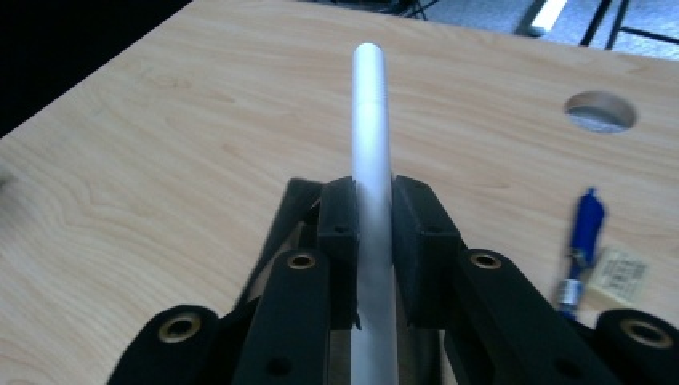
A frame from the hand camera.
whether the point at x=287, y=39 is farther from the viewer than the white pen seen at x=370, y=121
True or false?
true
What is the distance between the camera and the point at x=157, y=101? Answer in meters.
Roughly 0.391 m.
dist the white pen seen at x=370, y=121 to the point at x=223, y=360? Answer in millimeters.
Around 89 mm.
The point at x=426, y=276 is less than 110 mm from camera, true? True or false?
true
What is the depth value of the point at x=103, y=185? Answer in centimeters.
32.6 cm or so.
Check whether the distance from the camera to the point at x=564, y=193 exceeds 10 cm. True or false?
true
